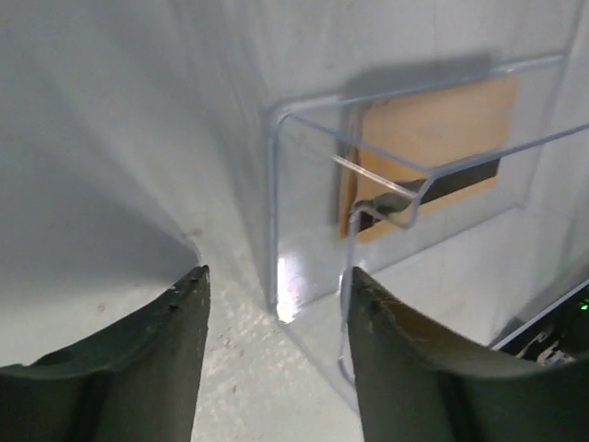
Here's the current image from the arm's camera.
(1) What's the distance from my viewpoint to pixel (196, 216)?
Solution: 0.139 m from the camera.
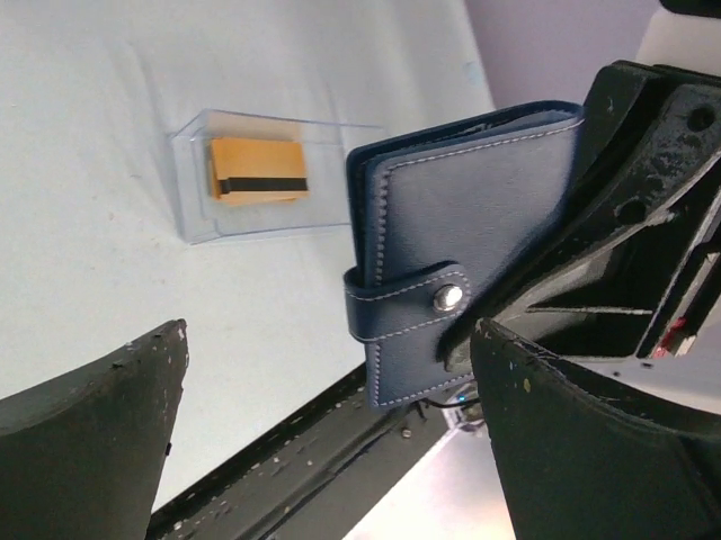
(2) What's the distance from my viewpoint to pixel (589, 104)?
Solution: 0.184 m from the camera.
